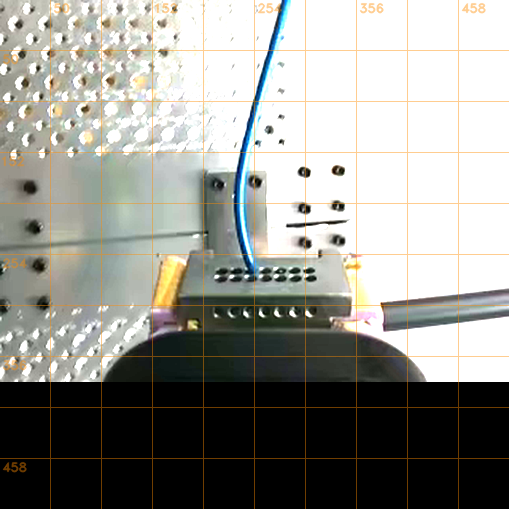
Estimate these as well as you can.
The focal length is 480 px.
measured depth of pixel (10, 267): 15 inches.
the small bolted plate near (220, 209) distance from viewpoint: 15 inches.
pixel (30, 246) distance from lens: 15 inches.
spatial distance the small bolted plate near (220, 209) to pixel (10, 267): 7 inches.
